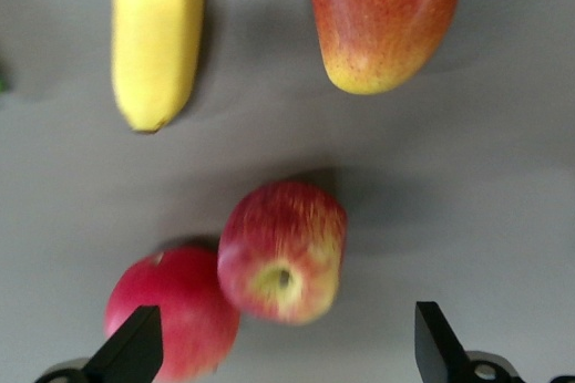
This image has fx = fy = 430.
Would a person facing the camera see the apple to the right of the pomegranate?
no
If you sort the apple and the pomegranate by x ascending, which is at index 0, the apple or the pomegranate?
the pomegranate
If y coordinates were measured upward from the bottom edge of the photo, which of the apple or the pomegranate would have the smaller y?
the pomegranate
